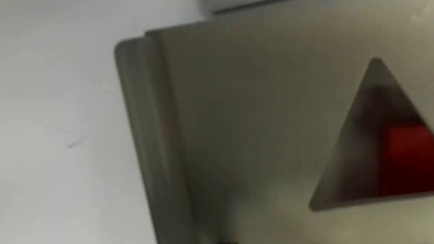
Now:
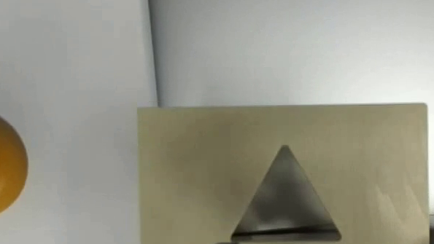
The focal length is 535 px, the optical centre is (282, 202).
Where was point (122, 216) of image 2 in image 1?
out of view
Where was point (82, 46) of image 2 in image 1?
out of view
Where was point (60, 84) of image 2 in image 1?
out of view
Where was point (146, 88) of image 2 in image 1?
out of view
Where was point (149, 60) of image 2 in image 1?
out of view
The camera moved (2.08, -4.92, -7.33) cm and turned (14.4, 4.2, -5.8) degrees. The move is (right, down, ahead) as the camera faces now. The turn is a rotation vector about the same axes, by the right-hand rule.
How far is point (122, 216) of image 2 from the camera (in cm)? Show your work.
Same point in image 1: out of view, so can't triangulate
Depth ≈ 35.1 cm
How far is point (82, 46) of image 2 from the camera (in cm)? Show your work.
Same point in image 1: out of view, so can't triangulate
Depth ≈ 34.4 cm
